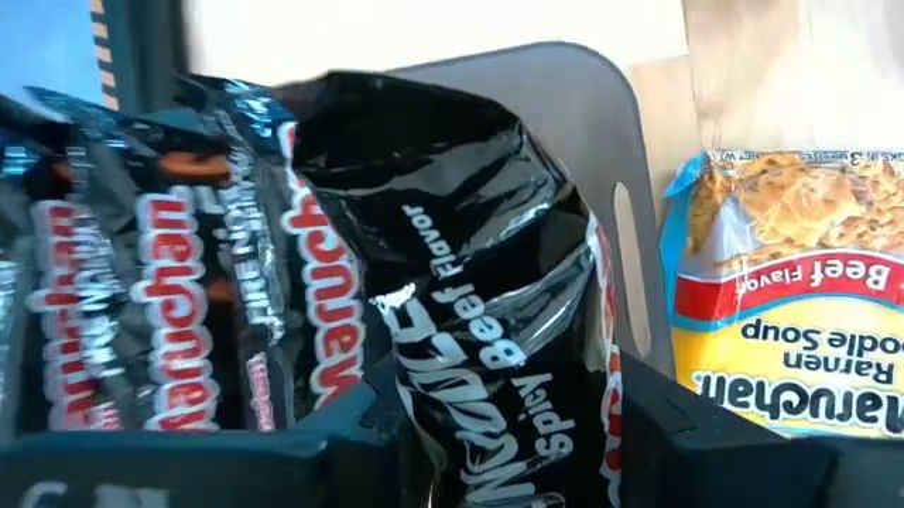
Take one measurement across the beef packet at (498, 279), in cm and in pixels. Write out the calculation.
Real size ≈ 3.2 cm
Opposite edges: (387, 325), (602, 237)
Size in pixels = sqrt((602 - 387)^2 + (325 - 237)^2) = 232 px
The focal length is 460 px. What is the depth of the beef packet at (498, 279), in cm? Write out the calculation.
Depth = focal length * real size / size in pixels = 460 * 3.2 / 232 = 6.3 cm
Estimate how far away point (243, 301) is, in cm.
12.6
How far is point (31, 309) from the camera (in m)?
0.107
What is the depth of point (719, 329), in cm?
17.4
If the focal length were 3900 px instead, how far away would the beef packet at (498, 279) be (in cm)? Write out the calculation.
Depth = focal length * real size / size in pixels = 3900 * 3.2 / 232 = 53.8 cm
